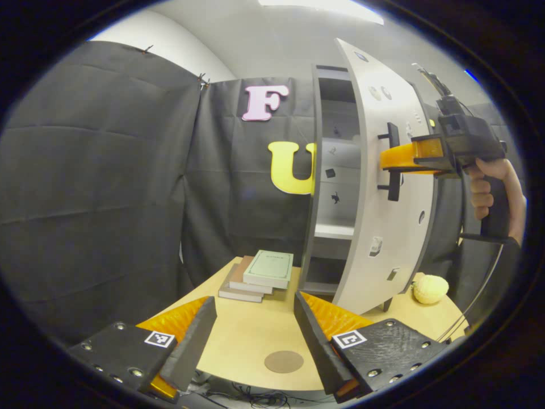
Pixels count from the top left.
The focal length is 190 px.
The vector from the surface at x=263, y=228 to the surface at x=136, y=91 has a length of 1.180 m.
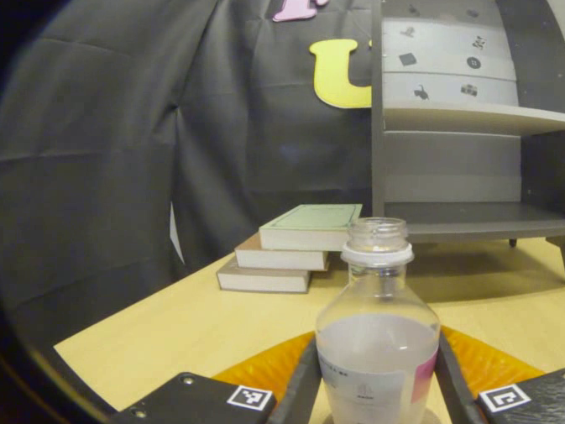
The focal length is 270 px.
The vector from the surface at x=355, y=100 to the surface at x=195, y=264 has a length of 0.887 m.
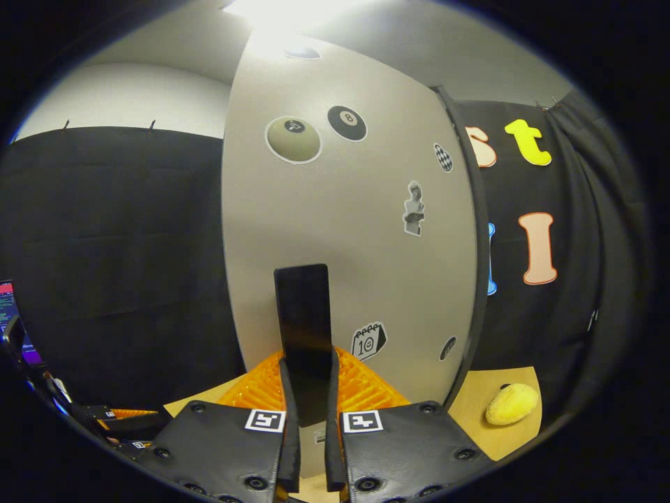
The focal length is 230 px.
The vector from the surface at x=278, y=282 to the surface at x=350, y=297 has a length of 0.076 m.
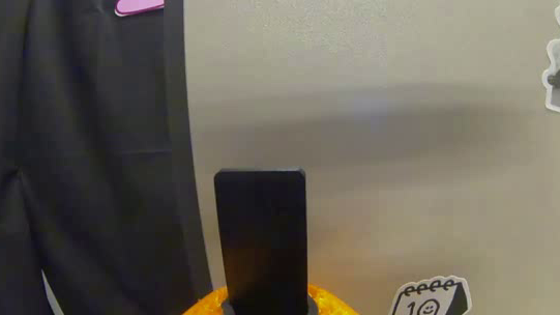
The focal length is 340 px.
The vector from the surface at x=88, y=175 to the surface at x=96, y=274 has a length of 0.251 m.
